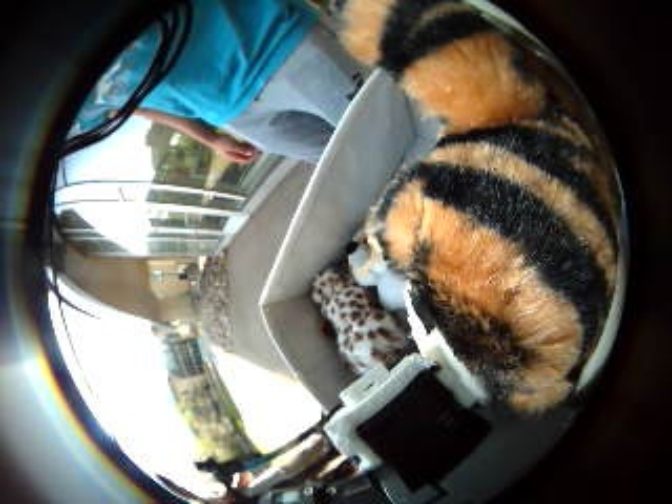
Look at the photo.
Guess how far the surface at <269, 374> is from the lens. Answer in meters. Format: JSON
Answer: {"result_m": 2.25}
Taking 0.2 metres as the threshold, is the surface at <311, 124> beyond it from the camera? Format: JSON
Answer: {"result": true}
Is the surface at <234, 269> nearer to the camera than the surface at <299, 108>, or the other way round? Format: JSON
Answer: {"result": "surface at <299, 108>"}
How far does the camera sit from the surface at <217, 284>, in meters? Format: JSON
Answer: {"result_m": 3.84}
